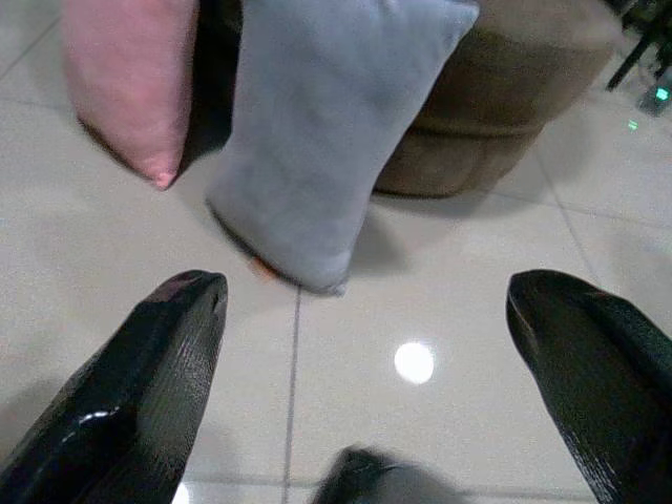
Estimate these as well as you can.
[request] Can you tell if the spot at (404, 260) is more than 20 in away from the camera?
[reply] Yes.
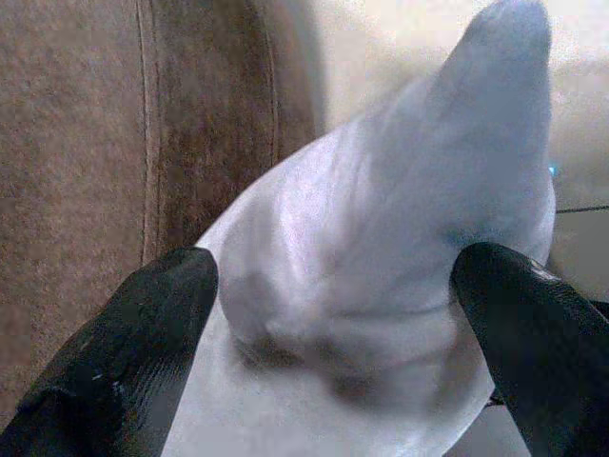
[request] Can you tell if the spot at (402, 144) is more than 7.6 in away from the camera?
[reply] No.
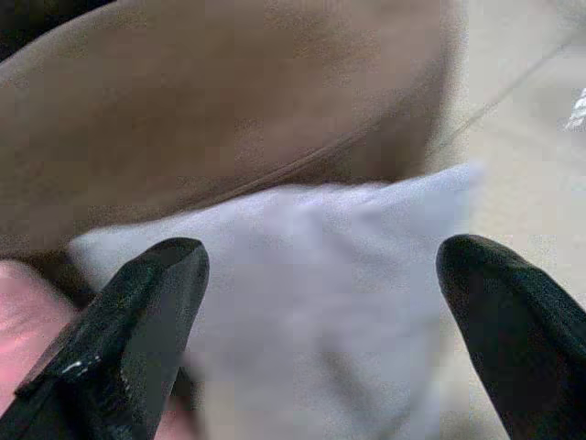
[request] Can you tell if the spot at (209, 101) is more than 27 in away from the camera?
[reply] No.
